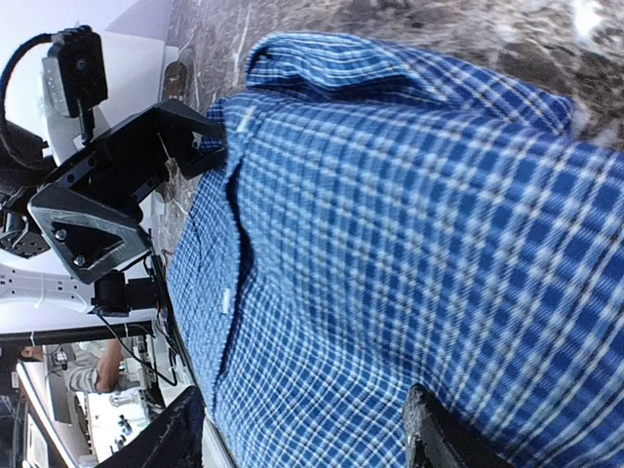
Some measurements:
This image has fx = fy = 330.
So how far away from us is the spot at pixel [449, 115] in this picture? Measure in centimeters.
6.8 centimeters

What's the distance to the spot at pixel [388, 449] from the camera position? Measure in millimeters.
94 millimeters

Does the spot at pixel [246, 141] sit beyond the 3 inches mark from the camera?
yep

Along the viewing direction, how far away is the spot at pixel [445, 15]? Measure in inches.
3.5 inches

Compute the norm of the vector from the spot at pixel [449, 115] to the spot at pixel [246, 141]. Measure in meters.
0.095 meters

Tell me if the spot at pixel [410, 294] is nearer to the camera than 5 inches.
yep

